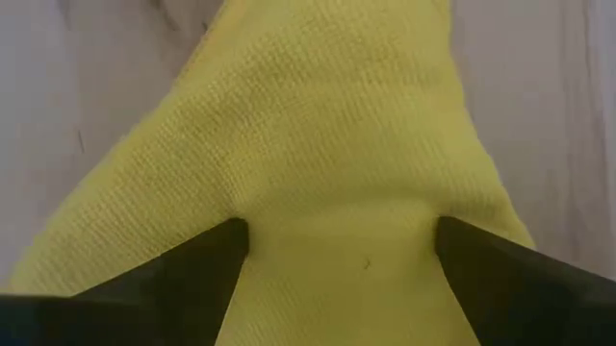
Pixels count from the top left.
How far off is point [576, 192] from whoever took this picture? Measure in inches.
I'd estimate 4.0 in.
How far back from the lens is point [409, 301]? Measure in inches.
Point [409, 301] sits about 4.2 in away.
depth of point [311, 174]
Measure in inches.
Maybe 3.7 in.
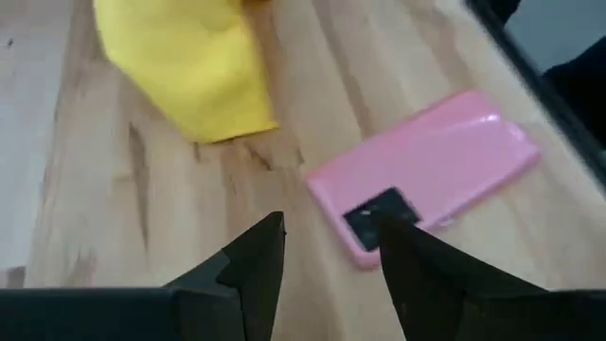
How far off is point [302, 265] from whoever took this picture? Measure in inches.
I'd estimate 7.0 in.
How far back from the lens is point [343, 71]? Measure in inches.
Point [343, 71] sits about 9.4 in away.
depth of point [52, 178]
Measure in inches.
Maybe 7.9 in.
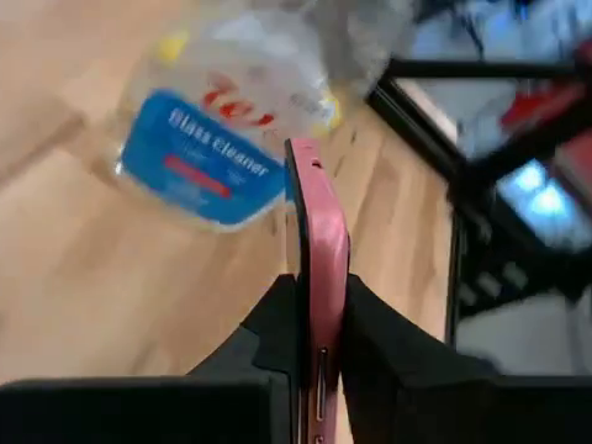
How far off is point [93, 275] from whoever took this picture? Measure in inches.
I'd estimate 8.9 in.
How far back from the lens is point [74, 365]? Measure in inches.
Point [74, 365] sits about 7.9 in away.
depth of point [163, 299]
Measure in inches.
Maybe 9.7 in.
